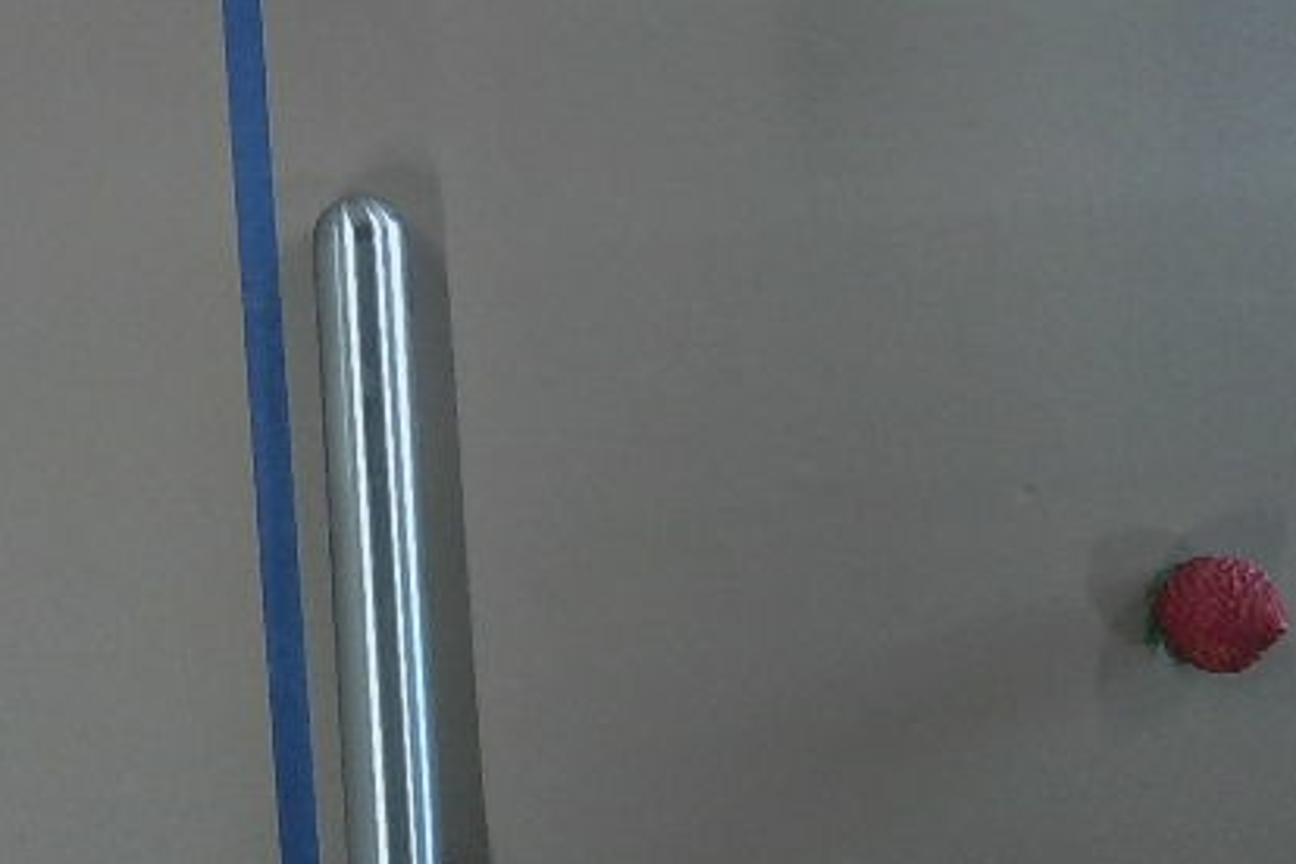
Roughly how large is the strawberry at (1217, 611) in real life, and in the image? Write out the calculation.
Physical size ≈ 3.2 cm
Opposite edges: (1217, 555), (1217, 674)
Size in the image = 674 − 555 = 119 px
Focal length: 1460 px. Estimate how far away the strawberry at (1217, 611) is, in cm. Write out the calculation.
Distance from the camera = focal length × physical size ÷ size in the image = 1460 × 3.2 ÷ 119 = 39.3 cm
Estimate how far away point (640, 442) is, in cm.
39.0
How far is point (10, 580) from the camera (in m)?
0.369
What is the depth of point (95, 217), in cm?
37.1
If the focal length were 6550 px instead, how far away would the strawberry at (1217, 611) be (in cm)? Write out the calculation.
Distance from the camera = focal length × physical size ÷ size in the image = 6550 × 3.2 ÷ 119 = 176.1 cm
